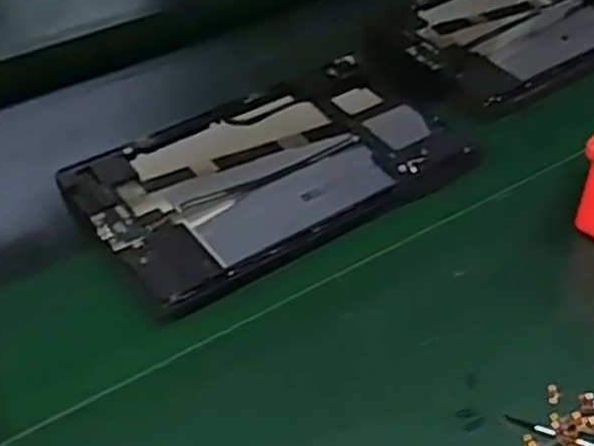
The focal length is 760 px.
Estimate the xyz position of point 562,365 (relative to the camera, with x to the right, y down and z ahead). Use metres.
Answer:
(0.145, 0.077, 0.399)

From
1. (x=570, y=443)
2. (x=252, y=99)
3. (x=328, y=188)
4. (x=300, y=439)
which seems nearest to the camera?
(x=570, y=443)

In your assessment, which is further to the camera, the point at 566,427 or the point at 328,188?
the point at 328,188

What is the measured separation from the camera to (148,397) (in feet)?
1.387

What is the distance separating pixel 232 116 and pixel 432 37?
18.0 cm

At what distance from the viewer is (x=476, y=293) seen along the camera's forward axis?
0.434 m

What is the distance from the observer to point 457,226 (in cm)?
47.3

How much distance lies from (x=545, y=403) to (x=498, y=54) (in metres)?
0.317

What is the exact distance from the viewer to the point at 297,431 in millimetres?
415

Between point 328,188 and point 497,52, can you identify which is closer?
point 328,188

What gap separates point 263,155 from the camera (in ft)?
1.771

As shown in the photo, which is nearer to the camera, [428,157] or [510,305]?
[510,305]

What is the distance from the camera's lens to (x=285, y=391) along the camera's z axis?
16.62 inches

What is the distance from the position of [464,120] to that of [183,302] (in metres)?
0.246

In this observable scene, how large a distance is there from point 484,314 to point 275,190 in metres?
0.165

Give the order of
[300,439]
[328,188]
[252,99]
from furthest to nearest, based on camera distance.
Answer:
1. [252,99]
2. [328,188]
3. [300,439]

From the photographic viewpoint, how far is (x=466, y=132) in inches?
21.35

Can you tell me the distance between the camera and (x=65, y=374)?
0.422 meters

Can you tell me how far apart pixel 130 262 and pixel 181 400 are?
9.2 cm

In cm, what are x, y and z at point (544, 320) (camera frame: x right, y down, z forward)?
(14.1, 5.5, 41.9)

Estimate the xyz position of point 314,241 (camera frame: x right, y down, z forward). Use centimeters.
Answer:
(1.1, 1.2, 47.1)

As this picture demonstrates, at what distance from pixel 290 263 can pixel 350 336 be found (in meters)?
0.058

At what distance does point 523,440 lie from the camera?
369 millimetres
